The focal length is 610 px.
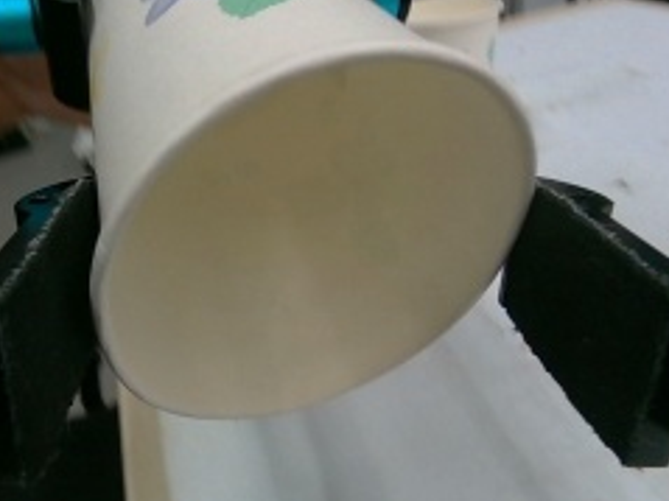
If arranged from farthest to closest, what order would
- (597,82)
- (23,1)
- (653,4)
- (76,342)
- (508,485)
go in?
(653,4), (597,82), (508,485), (23,1), (76,342)

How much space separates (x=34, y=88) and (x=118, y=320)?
8.33 inches

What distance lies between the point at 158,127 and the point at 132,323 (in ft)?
0.097

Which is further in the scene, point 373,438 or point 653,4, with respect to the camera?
point 653,4

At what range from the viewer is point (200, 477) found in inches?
8.20

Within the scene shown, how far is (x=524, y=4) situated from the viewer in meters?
2.169

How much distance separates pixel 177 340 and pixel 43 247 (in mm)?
36

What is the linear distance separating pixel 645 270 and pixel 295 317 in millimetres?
60

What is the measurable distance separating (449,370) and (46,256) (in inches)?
7.42

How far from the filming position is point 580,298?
9.6 centimetres

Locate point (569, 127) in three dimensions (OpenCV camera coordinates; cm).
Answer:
(14.8, -7.9, 41.0)

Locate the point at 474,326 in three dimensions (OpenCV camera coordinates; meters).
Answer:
(0.057, 0.031, 0.260)

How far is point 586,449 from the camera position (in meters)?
0.207

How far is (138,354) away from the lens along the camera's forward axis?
0.298ft

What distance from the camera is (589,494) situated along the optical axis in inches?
7.63

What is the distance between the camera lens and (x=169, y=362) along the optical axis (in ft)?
0.349

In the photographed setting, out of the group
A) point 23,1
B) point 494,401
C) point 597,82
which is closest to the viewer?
point 23,1

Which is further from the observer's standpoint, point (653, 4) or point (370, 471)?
point (653, 4)

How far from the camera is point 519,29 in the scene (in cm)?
60.2

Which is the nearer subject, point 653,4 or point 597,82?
point 597,82

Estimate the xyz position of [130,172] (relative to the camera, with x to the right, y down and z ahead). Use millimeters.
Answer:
(-26, -10, 75)

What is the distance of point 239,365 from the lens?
0.116 metres

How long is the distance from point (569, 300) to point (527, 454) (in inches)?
4.94
